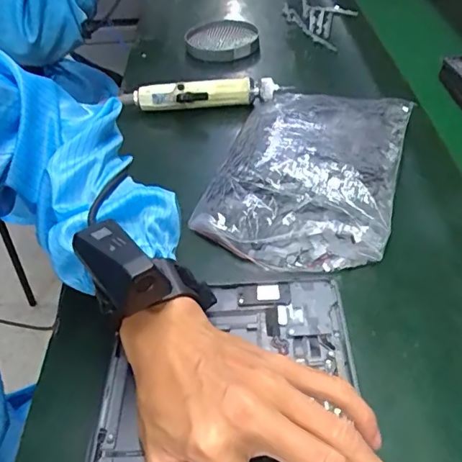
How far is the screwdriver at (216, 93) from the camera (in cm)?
61.9
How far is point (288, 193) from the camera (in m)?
0.49
